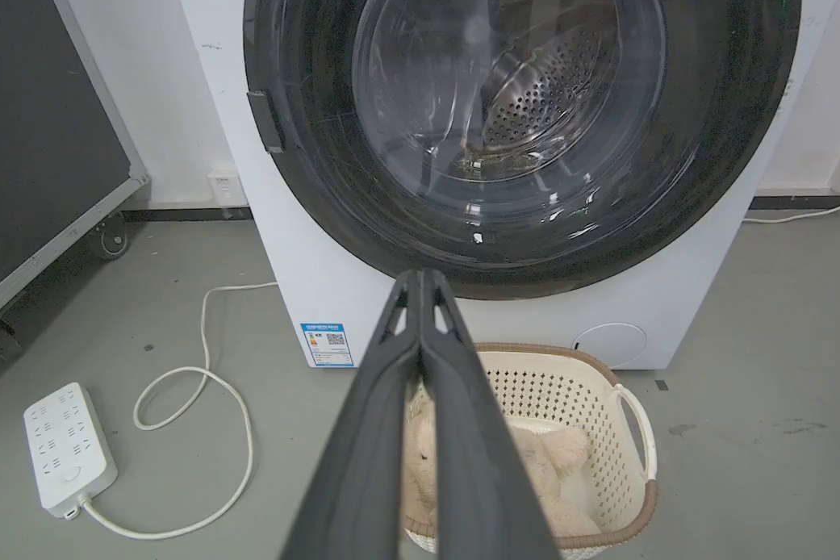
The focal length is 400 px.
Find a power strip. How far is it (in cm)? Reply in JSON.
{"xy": [74, 465], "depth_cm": 57.4}
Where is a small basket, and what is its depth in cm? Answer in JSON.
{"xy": [558, 389], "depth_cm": 57.0}
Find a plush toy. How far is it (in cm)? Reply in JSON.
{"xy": [554, 452], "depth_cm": 50.5}
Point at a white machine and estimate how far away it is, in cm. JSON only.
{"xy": [504, 131], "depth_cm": 46.0}
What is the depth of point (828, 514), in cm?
48.7
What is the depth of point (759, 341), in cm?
71.5
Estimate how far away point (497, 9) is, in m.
0.382
